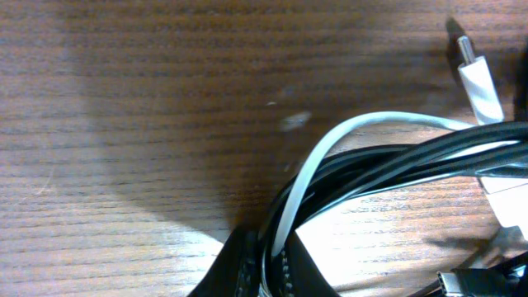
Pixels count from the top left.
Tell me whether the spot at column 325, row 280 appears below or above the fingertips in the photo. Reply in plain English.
In the photo, the spot at column 325, row 280 is below the fingertips.
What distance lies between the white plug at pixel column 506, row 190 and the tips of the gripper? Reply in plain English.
Measured at the fingertips, my distance to the white plug at pixel column 506, row 190 is 8.7 cm.
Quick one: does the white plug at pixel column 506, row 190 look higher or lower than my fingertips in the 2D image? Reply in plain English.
The white plug at pixel column 506, row 190 is higher in the 2D image.
